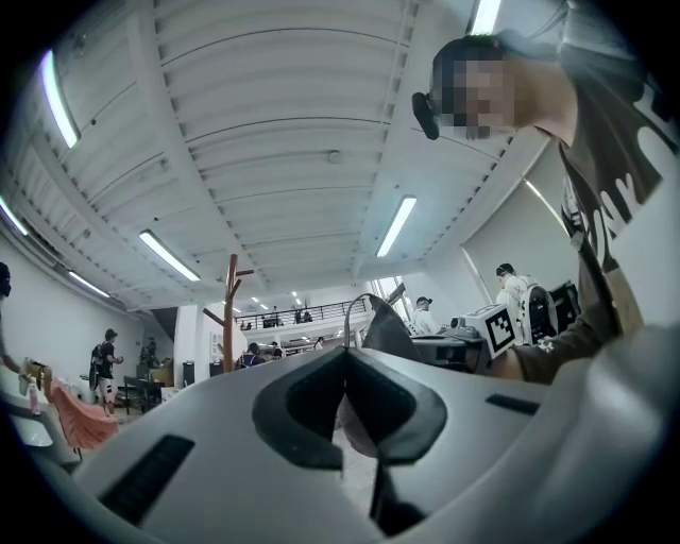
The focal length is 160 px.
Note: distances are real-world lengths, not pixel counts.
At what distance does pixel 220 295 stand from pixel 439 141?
14.810ft

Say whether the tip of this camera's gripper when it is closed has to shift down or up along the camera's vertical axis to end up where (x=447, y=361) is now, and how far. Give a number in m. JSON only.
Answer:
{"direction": "down", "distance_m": 0.079}

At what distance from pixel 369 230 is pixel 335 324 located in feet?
12.584

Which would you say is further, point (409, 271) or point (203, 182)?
point (409, 271)

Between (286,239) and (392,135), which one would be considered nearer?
(392,135)

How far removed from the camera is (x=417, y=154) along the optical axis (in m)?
1.462

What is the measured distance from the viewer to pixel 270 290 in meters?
3.194

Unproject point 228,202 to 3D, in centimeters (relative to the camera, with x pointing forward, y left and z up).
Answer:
(150.7, 126.9, 76.8)

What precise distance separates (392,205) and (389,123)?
110.5 centimetres

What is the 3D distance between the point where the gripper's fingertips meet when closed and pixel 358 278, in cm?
348.6

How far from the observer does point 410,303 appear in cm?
470.5

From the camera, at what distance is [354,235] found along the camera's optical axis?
2.562 m

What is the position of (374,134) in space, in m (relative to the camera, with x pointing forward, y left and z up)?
(1.232, -0.308, 1.289)

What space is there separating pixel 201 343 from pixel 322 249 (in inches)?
121.66

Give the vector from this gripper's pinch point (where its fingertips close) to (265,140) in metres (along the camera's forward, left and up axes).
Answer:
(0.977, 0.674, 1.182)

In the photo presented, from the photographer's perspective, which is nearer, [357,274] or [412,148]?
[412,148]

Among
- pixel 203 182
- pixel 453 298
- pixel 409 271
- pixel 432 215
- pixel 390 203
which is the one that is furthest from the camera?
pixel 409 271

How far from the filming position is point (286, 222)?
2.005 m

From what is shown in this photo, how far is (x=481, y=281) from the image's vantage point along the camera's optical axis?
2.510 meters

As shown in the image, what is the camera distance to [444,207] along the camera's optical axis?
2356 mm

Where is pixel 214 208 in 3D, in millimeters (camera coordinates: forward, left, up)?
(1449, 1428, 692)

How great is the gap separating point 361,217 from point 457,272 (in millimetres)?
2443

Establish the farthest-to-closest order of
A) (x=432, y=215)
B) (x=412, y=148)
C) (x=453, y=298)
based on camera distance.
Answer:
(x=453, y=298) → (x=432, y=215) → (x=412, y=148)

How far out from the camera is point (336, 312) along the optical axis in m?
5.468

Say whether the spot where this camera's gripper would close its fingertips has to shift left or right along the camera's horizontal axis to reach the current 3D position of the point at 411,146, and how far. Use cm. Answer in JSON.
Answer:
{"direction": "right", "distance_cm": 73.1}

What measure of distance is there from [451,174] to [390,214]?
1036 mm

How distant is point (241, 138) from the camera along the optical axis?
39.43 inches
